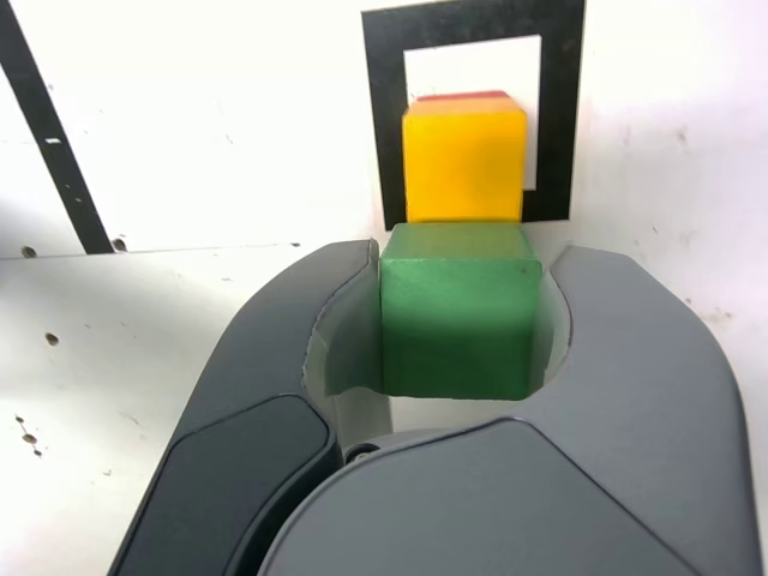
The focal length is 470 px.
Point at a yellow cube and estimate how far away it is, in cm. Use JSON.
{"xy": [462, 138], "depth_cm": 15.0}
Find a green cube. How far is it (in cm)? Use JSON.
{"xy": [460, 282], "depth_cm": 10.6}
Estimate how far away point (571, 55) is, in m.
0.210
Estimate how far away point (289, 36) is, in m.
0.219
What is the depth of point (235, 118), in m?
0.240
